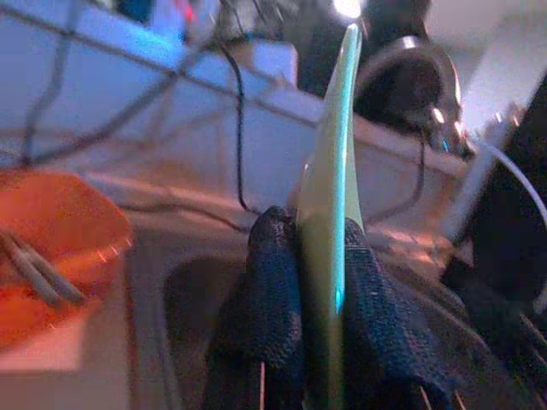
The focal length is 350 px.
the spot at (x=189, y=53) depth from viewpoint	17 inches
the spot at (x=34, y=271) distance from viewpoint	9 inches
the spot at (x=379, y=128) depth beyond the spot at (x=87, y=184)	9 inches
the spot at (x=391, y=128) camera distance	25 inches
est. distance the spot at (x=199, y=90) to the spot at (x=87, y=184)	8 inches
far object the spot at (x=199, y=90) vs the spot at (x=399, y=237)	the spot at (x=399, y=237)
